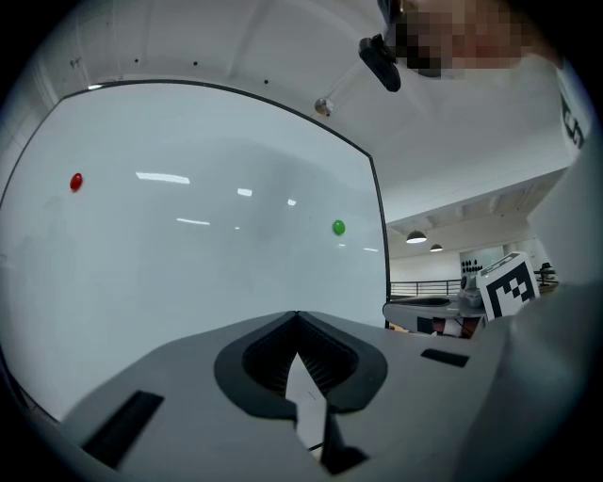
What is the true 3D distance from pixel [211, 292] to pixel [406, 249]? In meters, please. A rough figure will do.
=> 5.63 m
Judging from the image, how far is pixel [414, 191] from pixel [197, 328]? In meters, please. A rough figure will do.
=> 2.62 m
Which is farther out, pixel [225, 293] or pixel [303, 292]?
=> pixel [303, 292]
Check if pixel [406, 249] is closer to camera than pixel [289, 157].
=> no
Please report the distance between the lens and pixel [414, 191]. In meters, please. A rough figure will do.
=> 1.78 m
distance camera pixel [197, 328]
In meters, please. A rough figure will do.
=> 0.14 m
Need depth of pixel [211, 292] from the camera. In meters, please. A rough figure will do.
=> 0.16 m
